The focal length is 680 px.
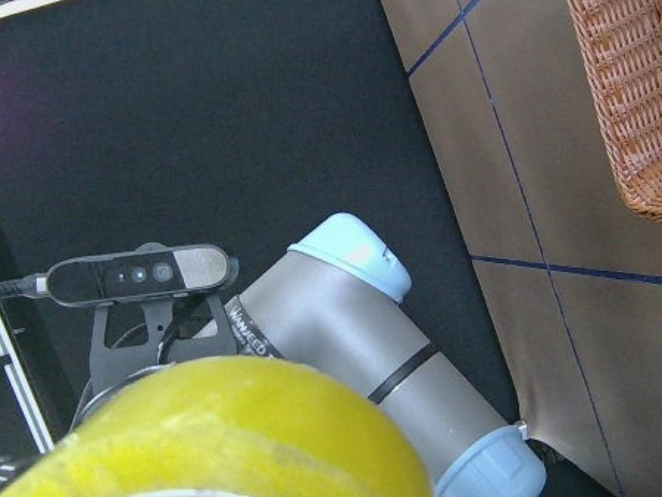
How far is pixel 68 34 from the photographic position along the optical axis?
1.394 m

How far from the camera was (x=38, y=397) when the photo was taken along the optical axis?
135.7cm

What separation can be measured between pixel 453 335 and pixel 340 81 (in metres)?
0.601

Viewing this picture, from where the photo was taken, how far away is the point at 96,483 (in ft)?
0.349

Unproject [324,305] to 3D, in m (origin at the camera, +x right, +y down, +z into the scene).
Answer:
(-0.004, 0.035, 0.423)

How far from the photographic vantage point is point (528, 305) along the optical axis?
1183mm

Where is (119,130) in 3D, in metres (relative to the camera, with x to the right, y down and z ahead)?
(-0.428, -0.241, 1.415)

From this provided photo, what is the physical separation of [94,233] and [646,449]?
109.5 cm

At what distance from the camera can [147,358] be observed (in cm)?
32.5

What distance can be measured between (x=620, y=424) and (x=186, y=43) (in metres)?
1.080

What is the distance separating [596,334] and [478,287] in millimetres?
542

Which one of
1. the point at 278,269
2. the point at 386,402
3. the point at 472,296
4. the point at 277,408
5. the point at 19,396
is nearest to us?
the point at 277,408

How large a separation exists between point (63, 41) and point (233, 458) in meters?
1.458

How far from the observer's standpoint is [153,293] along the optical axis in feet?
1.082

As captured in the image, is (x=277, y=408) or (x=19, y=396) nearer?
(x=277, y=408)

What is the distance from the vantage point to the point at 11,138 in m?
1.399

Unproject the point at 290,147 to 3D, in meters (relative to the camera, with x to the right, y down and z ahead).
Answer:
(-0.084, -0.212, 1.441)

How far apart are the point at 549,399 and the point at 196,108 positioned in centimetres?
90.9

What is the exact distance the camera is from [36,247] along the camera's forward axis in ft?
4.641

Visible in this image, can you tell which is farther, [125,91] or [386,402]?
[125,91]

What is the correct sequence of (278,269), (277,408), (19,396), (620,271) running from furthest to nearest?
1. (19,396)
2. (620,271)
3. (278,269)
4. (277,408)

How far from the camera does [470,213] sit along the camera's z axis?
52.50 inches

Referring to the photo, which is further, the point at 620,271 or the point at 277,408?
the point at 620,271
